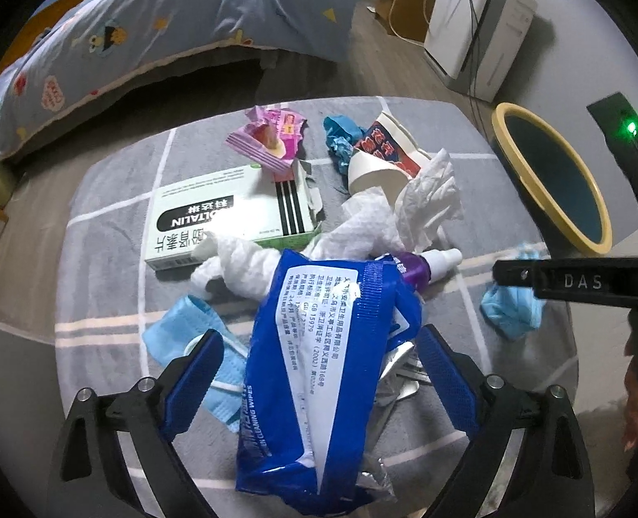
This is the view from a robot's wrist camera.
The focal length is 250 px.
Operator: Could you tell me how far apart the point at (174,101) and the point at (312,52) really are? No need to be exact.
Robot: 50cm
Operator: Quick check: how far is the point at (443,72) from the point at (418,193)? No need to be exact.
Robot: 101cm
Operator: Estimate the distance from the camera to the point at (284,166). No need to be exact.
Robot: 17cm
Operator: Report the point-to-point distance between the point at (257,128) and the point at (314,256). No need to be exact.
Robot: 10cm
